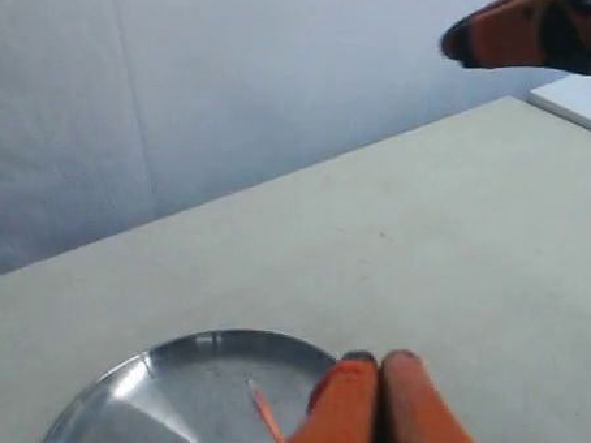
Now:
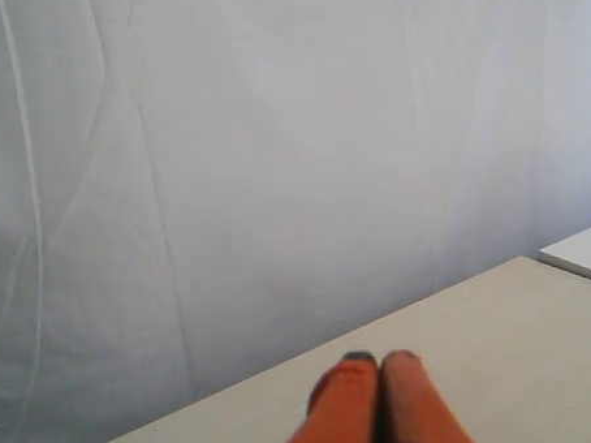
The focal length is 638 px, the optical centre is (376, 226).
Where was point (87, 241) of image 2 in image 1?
[31, 32]
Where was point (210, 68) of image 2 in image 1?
out of view
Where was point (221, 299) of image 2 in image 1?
[187, 113]
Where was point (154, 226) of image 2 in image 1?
[108, 22]
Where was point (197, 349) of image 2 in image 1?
[160, 165]
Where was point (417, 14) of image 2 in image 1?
out of view
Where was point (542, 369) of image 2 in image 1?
[518, 213]
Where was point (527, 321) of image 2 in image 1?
[509, 163]
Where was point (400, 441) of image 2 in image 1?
on the gripper
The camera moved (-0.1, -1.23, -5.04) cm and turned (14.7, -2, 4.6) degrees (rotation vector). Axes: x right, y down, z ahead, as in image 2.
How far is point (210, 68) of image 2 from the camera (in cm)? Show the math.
Same point in image 1: out of view, so can't triangulate
Estimated depth ≈ 79.3 cm
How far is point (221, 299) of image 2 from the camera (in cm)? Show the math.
Same point in image 1: (187, 113)
Lens distortion: small
Without the rotation = (187, 113) rotated by (-14.7, 2, -4.6) degrees = (211, 292)
Parallax in x = 211 − 221 = -10 px
Pixels from centre = 211 − 376 = -165 px
Depth = (focal length × move right − pixels from centre × move ahead) / parallax = (638 × (-0.1) − (-165) × (-5.04)) / (-10) = (-63.8 − 831.6) / (-10) = -895.4 / (-10) = 89.5 cm
